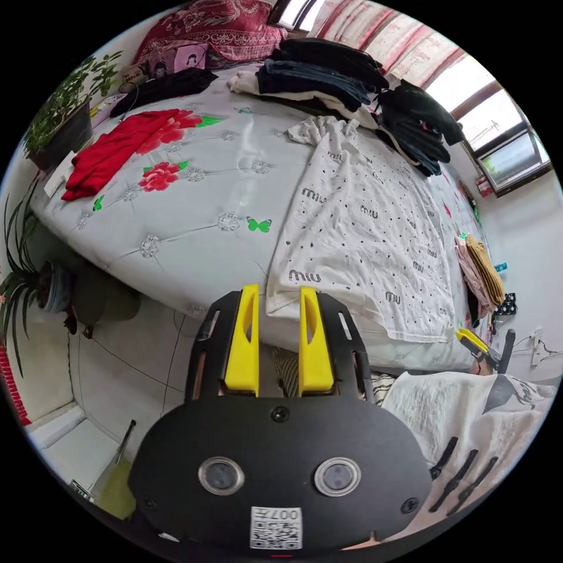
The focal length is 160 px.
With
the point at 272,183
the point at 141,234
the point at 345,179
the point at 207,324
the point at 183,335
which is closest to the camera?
the point at 207,324

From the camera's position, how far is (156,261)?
21.9 cm

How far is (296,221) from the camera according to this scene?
0.301 meters

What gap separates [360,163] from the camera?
0.397m

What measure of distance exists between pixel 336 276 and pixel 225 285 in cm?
19.2

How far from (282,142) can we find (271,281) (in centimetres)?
38.1

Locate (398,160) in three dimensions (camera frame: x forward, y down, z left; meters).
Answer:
(0.528, -0.596, -0.544)

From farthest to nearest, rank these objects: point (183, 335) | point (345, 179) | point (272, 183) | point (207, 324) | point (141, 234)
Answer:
point (183, 335) > point (345, 179) > point (272, 183) > point (141, 234) > point (207, 324)

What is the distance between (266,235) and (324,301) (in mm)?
205

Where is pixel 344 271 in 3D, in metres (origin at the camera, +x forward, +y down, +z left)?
(0.300, -0.029, -0.115)

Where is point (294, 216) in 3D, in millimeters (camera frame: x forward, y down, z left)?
(302, -136, -22)

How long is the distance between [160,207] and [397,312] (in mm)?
537

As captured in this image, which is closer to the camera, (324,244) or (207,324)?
(207,324)

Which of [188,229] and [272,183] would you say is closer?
[188,229]

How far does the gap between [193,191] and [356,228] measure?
0.345 m

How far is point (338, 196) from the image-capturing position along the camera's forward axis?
0.347 meters

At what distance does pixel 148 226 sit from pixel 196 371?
0.287 meters

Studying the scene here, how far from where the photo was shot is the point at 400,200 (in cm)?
41.5

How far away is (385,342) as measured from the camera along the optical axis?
0.309 m

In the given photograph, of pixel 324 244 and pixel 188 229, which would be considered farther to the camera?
pixel 324 244

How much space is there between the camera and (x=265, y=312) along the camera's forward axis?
0.250 meters

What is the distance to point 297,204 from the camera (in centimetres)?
31.0

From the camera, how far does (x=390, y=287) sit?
33.3cm
